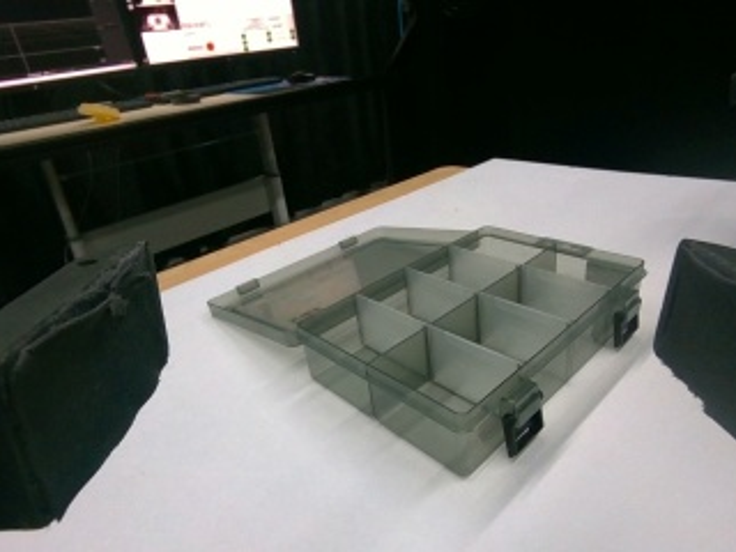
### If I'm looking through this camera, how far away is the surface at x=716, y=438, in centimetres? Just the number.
23.9

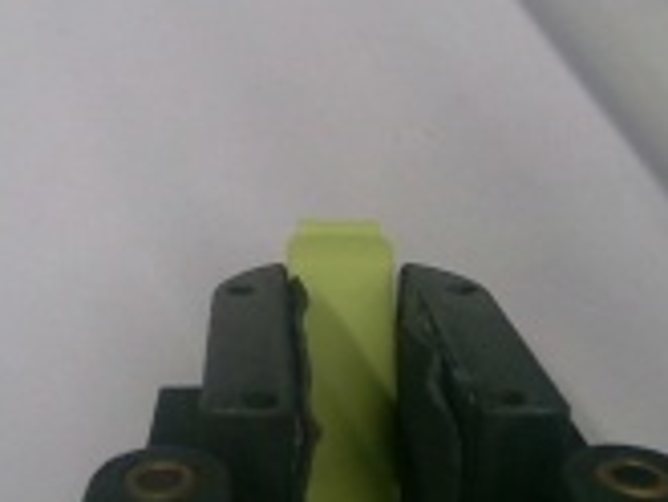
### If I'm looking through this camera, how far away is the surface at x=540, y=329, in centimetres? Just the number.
13.2

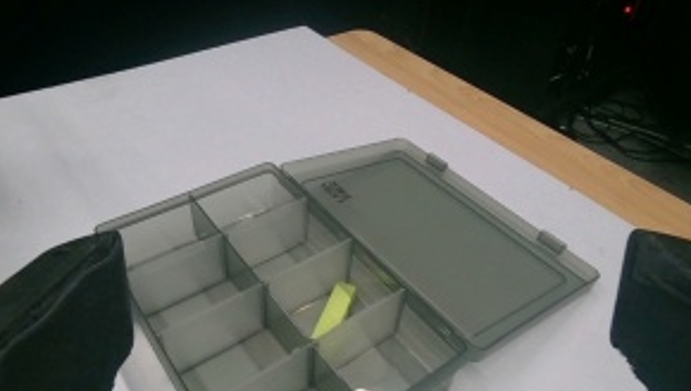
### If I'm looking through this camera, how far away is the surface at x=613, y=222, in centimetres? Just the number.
41.6

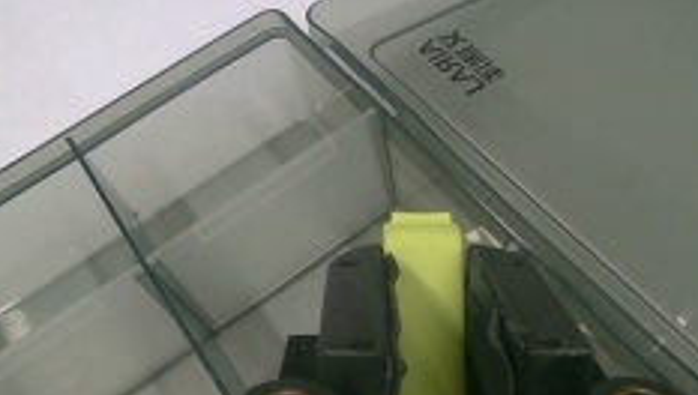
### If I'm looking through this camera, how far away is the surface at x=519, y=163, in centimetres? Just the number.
18.0

